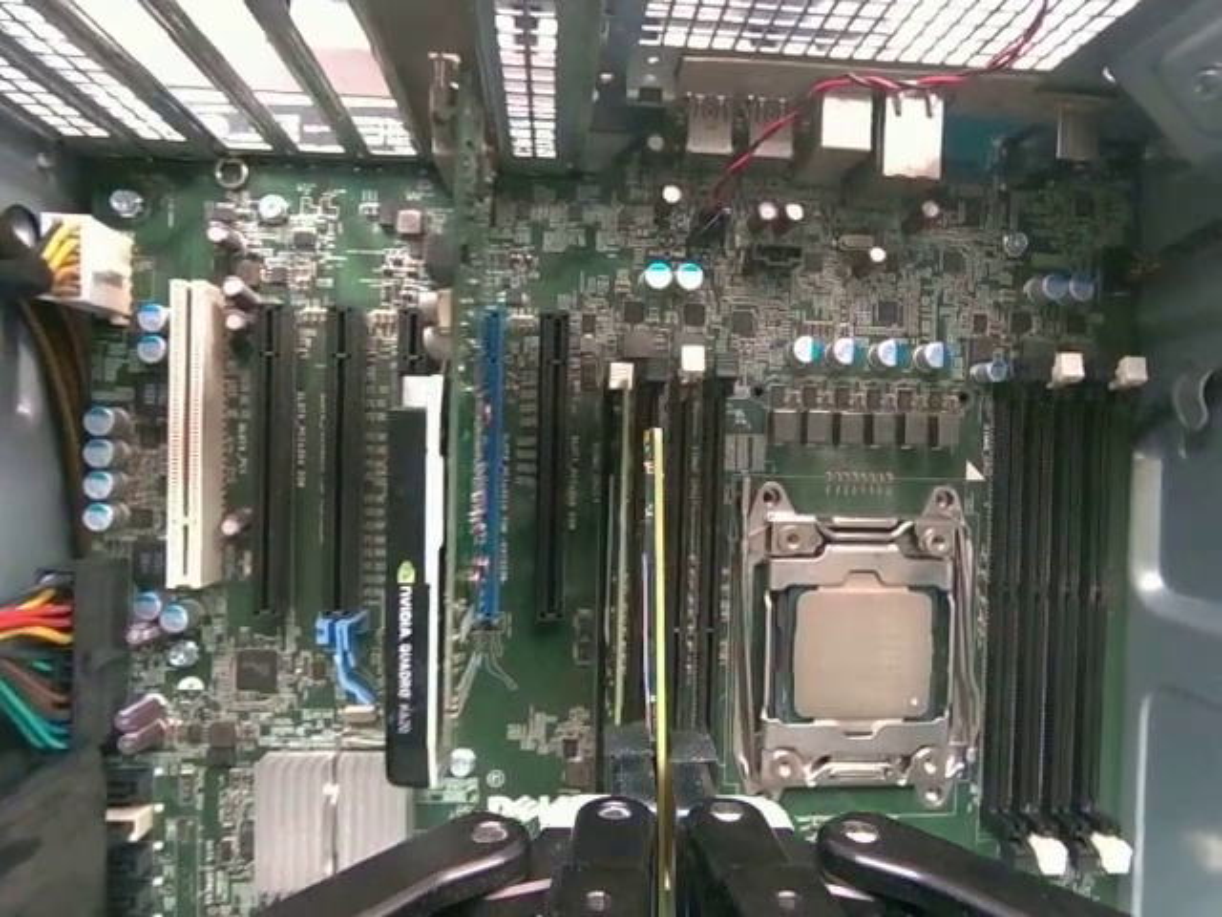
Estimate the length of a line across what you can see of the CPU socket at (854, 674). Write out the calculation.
Real size ≈ 8.3 cm
Endpoints: (851, 785), (860, 518)
Size in pixels = √((860 − 851)² + (785 − 518)²) = 267 px
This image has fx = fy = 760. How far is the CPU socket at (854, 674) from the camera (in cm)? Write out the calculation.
Depth = focal length × real size ÷ size in pixels = 760 × 8.3 ÷ 267 = 23.6 cm
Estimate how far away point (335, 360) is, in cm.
21.4
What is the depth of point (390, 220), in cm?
22.4
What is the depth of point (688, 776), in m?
0.14
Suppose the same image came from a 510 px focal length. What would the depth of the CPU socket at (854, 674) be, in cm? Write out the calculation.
Depth = focal length × real size ÷ size in pixels = 510 × 8.3 ÷ 267 = 15.9 cm
